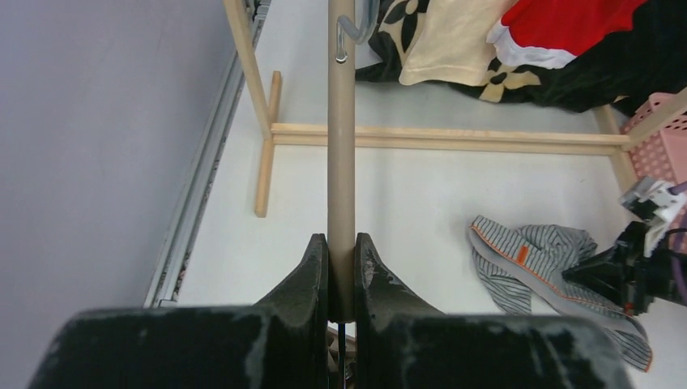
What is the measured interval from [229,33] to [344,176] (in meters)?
0.704

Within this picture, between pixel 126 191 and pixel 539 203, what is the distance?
1.975 ft

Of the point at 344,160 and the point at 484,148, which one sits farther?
the point at 484,148

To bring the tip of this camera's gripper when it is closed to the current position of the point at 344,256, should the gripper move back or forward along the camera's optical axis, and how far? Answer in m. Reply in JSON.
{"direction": "back", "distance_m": 0.027}

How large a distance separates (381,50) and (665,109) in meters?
0.438

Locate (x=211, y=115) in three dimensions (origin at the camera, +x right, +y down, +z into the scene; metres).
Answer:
(-0.247, -0.144, 0.628)

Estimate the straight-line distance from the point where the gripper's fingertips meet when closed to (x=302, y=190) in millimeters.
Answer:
408

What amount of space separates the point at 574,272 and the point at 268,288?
1.369 feet

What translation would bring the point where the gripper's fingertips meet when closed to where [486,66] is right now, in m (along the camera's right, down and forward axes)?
(0.135, -0.144, 0.188)

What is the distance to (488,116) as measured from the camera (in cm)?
62.8

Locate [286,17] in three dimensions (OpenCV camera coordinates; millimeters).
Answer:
(-128, -366, 716)

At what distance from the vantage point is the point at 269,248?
1.667ft

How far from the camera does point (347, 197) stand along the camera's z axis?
126 mm

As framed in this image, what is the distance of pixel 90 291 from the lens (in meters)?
0.404

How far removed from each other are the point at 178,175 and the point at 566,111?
69.5cm

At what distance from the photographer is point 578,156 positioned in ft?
1.965

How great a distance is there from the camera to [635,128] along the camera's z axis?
0.551 metres

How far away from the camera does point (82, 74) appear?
0.356 meters

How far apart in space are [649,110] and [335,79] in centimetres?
66.0

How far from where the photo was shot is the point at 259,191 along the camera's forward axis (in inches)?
20.55

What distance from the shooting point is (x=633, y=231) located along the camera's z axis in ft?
1.300

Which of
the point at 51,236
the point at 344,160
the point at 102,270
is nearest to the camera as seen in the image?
the point at 344,160

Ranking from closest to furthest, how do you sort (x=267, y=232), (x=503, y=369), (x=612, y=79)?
(x=503, y=369), (x=267, y=232), (x=612, y=79)

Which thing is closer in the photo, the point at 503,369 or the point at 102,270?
the point at 503,369

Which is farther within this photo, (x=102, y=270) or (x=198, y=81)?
(x=198, y=81)

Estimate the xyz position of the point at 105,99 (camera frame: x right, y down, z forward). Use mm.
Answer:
(-276, -109, 393)

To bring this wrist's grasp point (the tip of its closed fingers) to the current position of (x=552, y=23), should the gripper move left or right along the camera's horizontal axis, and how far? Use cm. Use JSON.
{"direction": "right", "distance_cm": 17.8}
